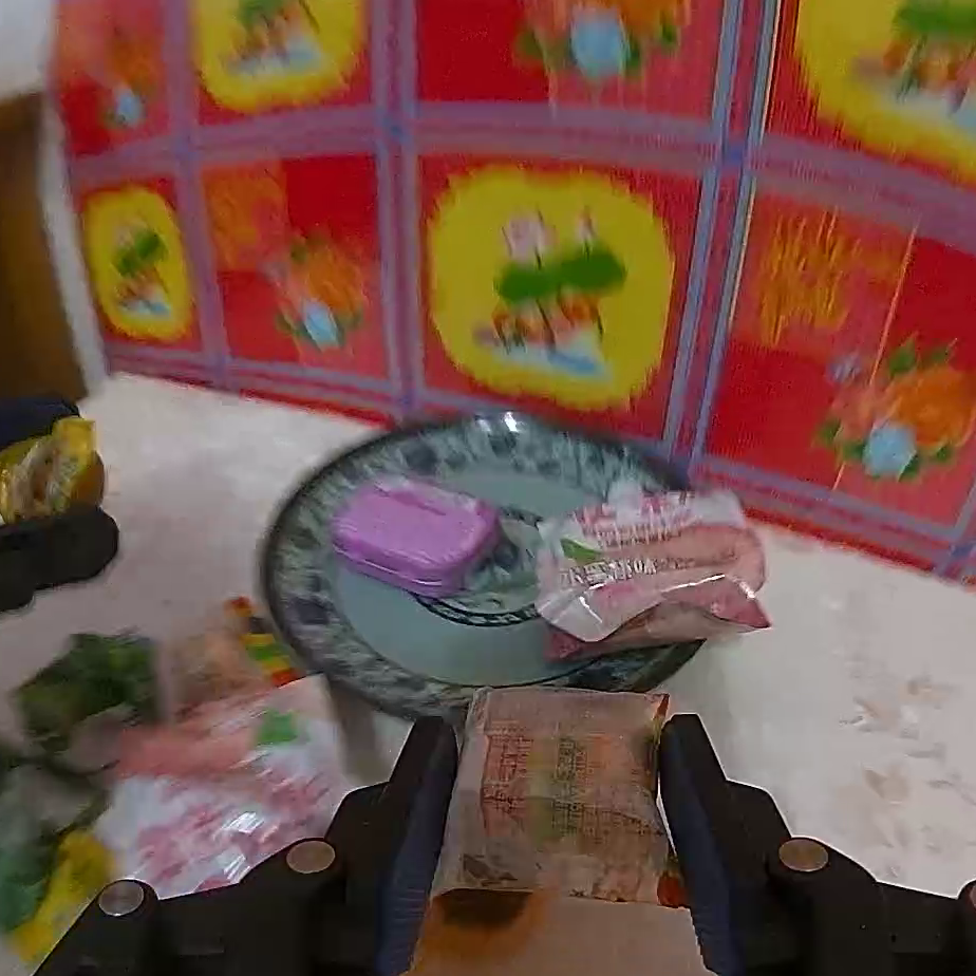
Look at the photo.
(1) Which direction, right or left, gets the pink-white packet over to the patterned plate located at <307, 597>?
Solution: left
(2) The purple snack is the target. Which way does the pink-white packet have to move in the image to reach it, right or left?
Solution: left
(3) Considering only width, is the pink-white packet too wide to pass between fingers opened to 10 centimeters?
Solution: no
